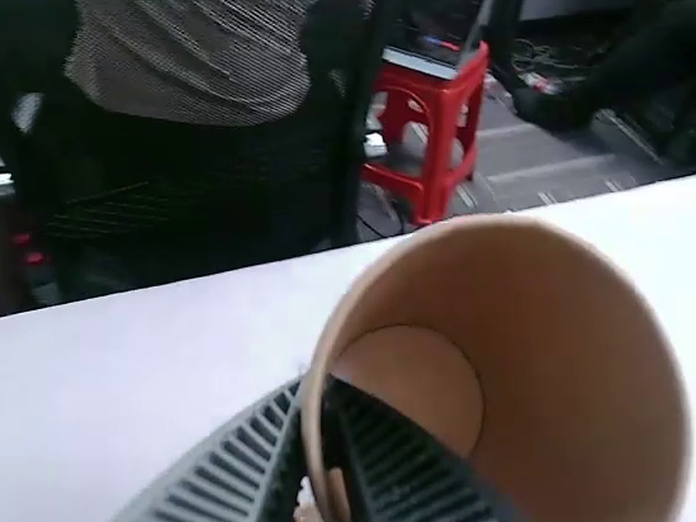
Prompt: Please tell me the depth of the spot at pixel [219, 33] as seen from the camera. Tell me briefly.
Response: Maybe 2.0 ft.

Prompt: Checking: how far is the spot at pixel [554, 178] from my camera right now? Tell me briefly.
Response: 6.0 ft or so.

Prompt: Work out how far the spot at pixel [427, 85] is from the camera's viewpoint. Tell me briefly.
Response: 4.6 ft, roughly.

Prompt: Are the camera and the black chair at pixel [199, 110] less than 4 ft apart?
Response: Yep

Prompt: Report the depth value at the red stool at pixel [434, 122]. Tell me briefly.
Response: Close to 4.7 ft.

Prompt: Is it the spot at pixel [255, 19] or the spot at pixel [484, 205] that's farther from the camera? Answer in a sentence.
Response: It's the spot at pixel [484, 205].

Prompt: Estimate the camera's range to the spot at pixel [543, 117]. Tell me briefly.
Response: Looks like 6.7 ft.

Prompt: Estimate the distance from the camera to the spot at pixel [538, 194]. Tell me briefly.
Response: Maybe 5.8 ft.

